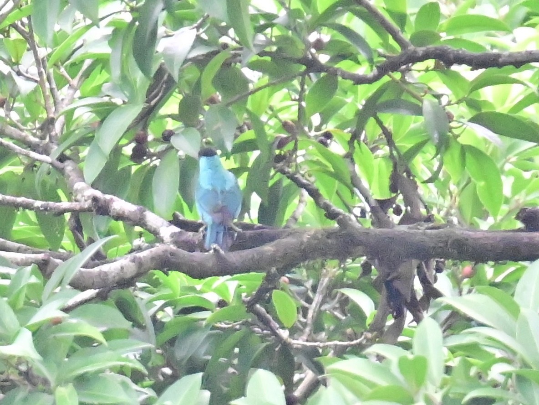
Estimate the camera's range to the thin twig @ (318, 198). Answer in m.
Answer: ~1.29 meters
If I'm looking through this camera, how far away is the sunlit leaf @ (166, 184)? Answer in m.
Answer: ~1.33 meters
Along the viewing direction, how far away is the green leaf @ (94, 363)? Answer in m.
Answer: ~1.04 meters
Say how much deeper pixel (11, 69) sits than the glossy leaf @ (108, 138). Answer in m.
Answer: ~0.27 meters
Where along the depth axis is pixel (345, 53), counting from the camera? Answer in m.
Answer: ~1.36 meters
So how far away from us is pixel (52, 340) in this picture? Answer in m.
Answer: ~1.08 meters
